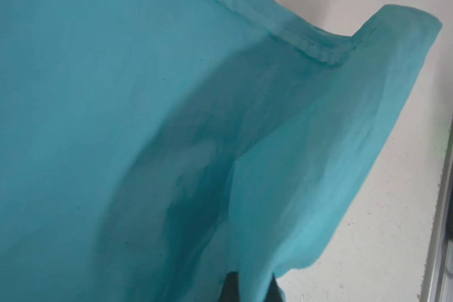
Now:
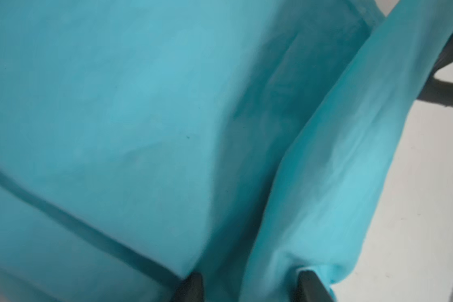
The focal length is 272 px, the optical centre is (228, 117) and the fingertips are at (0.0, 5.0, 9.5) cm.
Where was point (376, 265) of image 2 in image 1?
[328, 279]
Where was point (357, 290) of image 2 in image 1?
out of view
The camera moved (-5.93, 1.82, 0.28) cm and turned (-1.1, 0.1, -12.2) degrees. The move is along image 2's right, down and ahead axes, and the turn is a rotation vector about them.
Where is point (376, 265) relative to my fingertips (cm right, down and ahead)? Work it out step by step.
Match in image 1: (328, 279)
Lens distortion: small
Without the rotation = (328, 279) rotated by (1.1, -0.1, 12.2) degrees = (291, 289)
Shift in x = 291 - 376 = -85 px
Pixels from centre = 291 - 228 = 63 px
Depth = (focal length * move right - pixels from centre * move ahead) / shift = (272 * (-5.93) - 63 * 0.28) / (-85) = (-1612.96 - 17.64) / (-85) = -1630.6 / (-85) = 19.2 cm
Right of the camera ~ 10.4 cm
Down from the camera ~ 9.8 cm
Offset = (right, down, depth) - fingertips = (10.4, 9.8, 19.2) - (0.0, 5.0, 9.5) = (10.4, 4.8, 9.7) cm
Between the fingers? no
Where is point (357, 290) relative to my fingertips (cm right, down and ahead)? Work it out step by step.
Match in image 1: out of view, so can't triangulate
Depth by eye ~ 18.1 cm
Right of the camera ~ 8.6 cm
Down from the camera ~ 10.7 cm
Offset = (right, down, depth) - fingertips = (8.6, 10.7, 18.1) - (0.0, 5.0, 9.5) = (8.6, 5.7, 8.6) cm
Between the fingers? no
